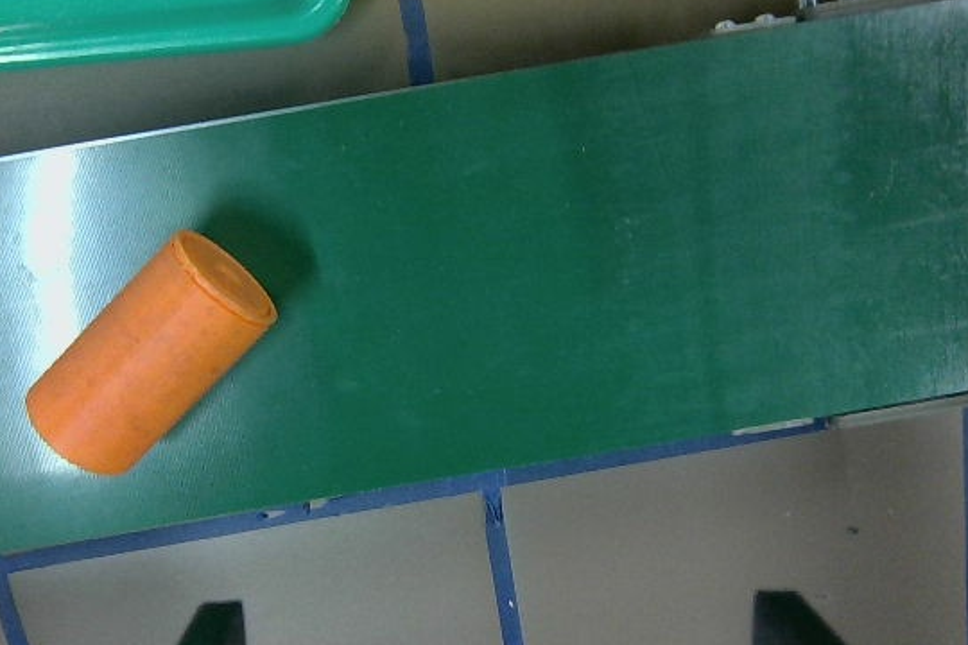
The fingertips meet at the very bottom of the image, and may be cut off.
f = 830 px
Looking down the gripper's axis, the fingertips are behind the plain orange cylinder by 124 mm.
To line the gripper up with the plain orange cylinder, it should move 91 mm left and 46 mm up.
